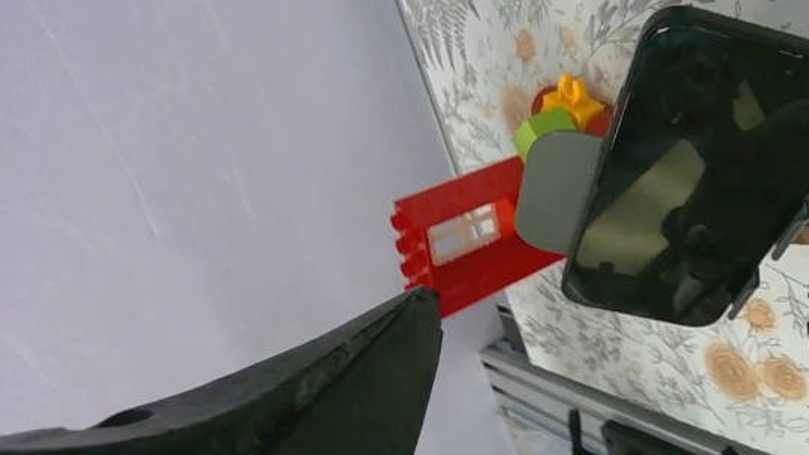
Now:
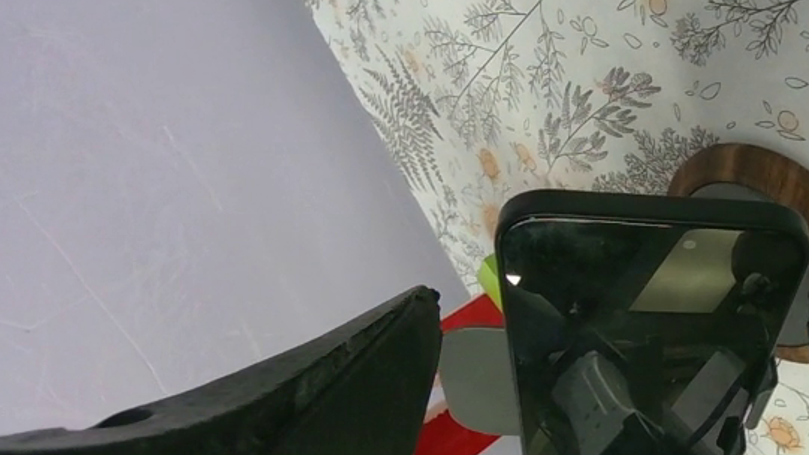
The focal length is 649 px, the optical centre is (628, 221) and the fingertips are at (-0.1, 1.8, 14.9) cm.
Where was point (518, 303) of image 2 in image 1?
[633, 105]
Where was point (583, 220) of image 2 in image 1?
[721, 34]
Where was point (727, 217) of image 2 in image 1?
out of view
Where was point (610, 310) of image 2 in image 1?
[705, 126]
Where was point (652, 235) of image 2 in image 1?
[764, 60]
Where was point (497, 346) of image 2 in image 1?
[586, 156]
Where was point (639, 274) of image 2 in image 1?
[736, 95]
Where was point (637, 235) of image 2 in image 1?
[751, 57]
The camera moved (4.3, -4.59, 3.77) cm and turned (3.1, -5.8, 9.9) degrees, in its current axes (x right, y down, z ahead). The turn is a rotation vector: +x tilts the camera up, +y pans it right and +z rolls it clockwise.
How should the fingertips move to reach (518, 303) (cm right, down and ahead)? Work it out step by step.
Match in image 1: (633, 105)
Lens distortion: small
With the camera's turn undone = (633, 105) rotated by (-3.1, 5.8, -9.9) degrees = (681, 136)
Disparity in y = 136 - 303 = -167 px
Pixels from centre = 136 - 221 = -85 px
Depth = (focal length × move down - pixels from centre × move ahead) / disparity = (649 × (-4.59) - (-85) × 3.77) / (-167) = (-2978.91 - (-320.45)) / (-167) = -2658.46 / (-167) = 15.9 cm
Right of the camera = (x - centre x) × depth / focal length = (518 - 628) × 15.9 / 649 = -2.7 cm
Down from the camera = (y - centre y) × depth / focal length = (303 - 221) × 15.9 / 649 = 2.0 cm
From the fingertips = (right, down, depth) - fingertips = (-2.7, 2.0, 15.9) - (-0.1, 1.8, 14.9) = (-2.6, 0.2, 1.0) cm
Would the fingertips close on that exact spot? maybe
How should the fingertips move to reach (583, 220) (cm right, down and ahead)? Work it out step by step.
Match in image 1: (721, 34)
Lens distortion: small
With the camera's turn undone = (721, 34) rotated by (-3.1, 5.8, -9.9) degrees = (756, 50)
Disparity in x = 756 - 583 = 173 px
Pixels from centre = 756 - 628 = 128 px
Depth = (focal length × move right - pixels from centre × move ahead) / disparity = (649 × 4.3 - 128 × 3.77) / 173 = (2790.7 - 482.56) / 173 = 2308.14 / 173 = 13.3 cm
Right of the camera = (x - centre x) × depth / focal length = (583 - 628) × 13.3 / 649 = -0.9 cm
Down from the camera = (y - centre y) × depth / focal length = (220 - 221) × 13.3 / 649 = 0.0 cm
From the fingertips = (right, down, depth) - fingertips = (-0.9, 0.0, 13.3) - (-0.1, 1.8, 14.9) = (-0.8, -1.8, -1.6) cm
Would the fingertips close on that exact spot? no
